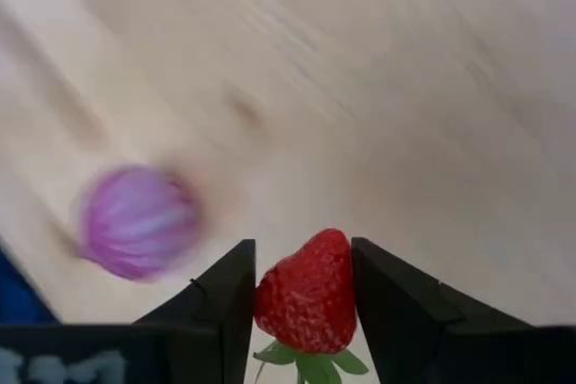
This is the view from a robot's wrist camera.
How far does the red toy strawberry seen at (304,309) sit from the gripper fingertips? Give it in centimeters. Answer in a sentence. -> The Euclidean distance from the gripper fingertips to the red toy strawberry seen at (304,309) is 2.7 cm.
